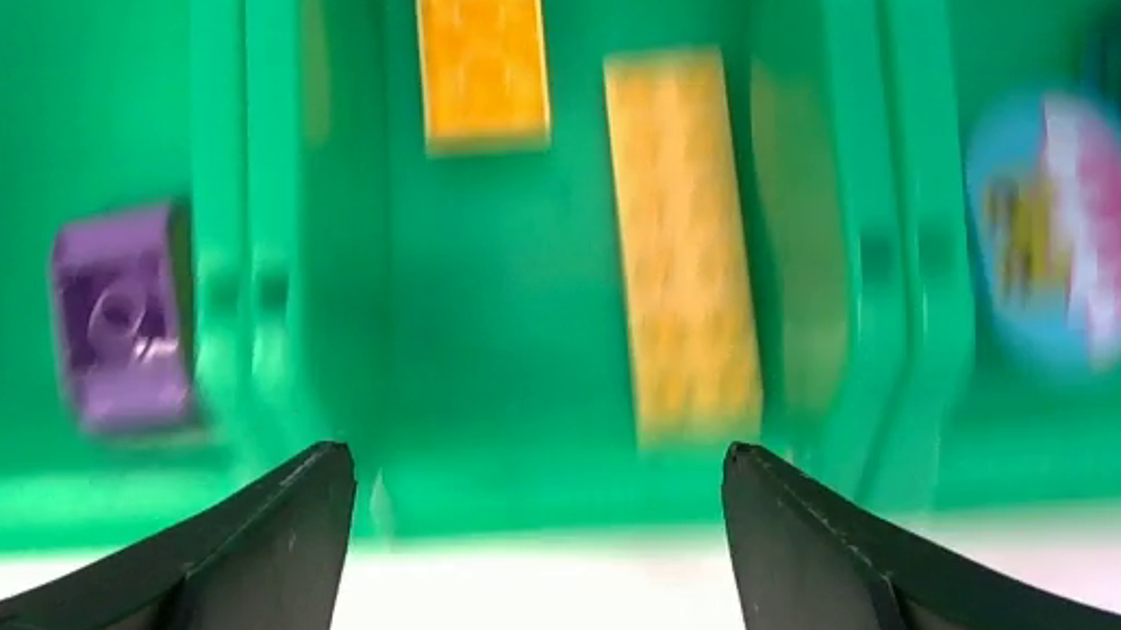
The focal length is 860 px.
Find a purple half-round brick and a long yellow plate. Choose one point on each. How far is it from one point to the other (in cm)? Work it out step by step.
Purple half-round brick: pixel (118, 270), depth ≈ 21.8 cm
Long yellow plate: pixel (694, 335), depth ≈ 21.4 cm
Gap in the image plane ≈ 14.7 cm
Depth gap = 21.8 − 21.4 = 0.4 cm
Distance = √(gap in the image plane² + depth gap²) = √(14.7² + 0.4²) = 14.7 cm
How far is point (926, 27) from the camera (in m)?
0.154
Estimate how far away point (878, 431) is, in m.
0.170
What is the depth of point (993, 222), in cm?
19.7
